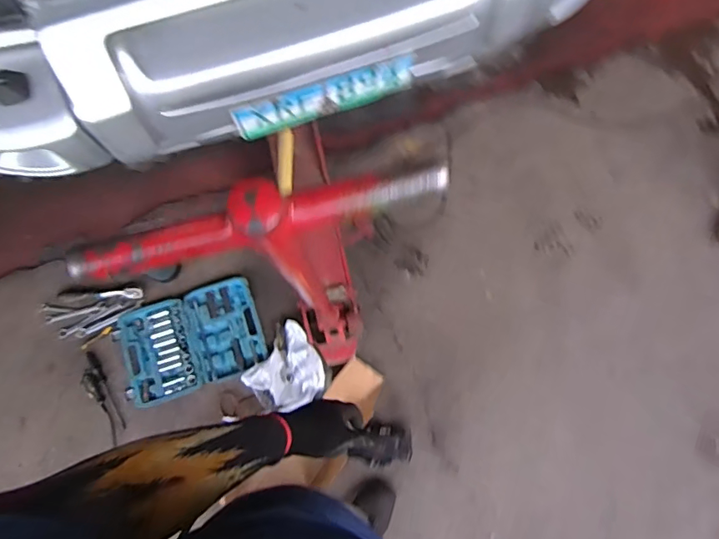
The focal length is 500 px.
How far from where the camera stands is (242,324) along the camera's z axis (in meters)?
1.461

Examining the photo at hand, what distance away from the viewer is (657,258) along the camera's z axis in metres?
1.503

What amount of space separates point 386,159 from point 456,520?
107.0cm

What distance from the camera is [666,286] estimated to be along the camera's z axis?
1.482 metres

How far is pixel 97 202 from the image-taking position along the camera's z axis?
1.606 meters

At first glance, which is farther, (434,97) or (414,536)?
(434,97)

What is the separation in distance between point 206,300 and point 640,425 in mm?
1293

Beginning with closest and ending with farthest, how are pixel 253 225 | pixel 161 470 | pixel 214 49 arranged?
pixel 253 225 → pixel 161 470 → pixel 214 49

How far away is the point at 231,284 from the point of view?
1.501m

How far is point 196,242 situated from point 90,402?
1341mm

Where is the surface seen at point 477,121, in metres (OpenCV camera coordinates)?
(0.381, -0.478, 1.608)

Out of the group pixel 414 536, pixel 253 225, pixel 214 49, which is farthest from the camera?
pixel 414 536

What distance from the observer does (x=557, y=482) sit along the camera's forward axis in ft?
4.404

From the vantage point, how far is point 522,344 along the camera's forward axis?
144.8 cm

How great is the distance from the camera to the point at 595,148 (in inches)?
61.49

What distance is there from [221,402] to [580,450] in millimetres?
1011

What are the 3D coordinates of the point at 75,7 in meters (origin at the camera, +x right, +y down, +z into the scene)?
(-0.461, -0.424, 0.807)

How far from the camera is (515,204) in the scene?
59.87 inches

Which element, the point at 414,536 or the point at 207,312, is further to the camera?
the point at 207,312

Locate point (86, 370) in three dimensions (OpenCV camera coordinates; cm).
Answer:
(-79.5, 29.2, 144.8)

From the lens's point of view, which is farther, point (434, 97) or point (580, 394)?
point (434, 97)

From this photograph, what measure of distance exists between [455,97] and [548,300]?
722mm

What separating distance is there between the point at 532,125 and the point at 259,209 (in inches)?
58.77
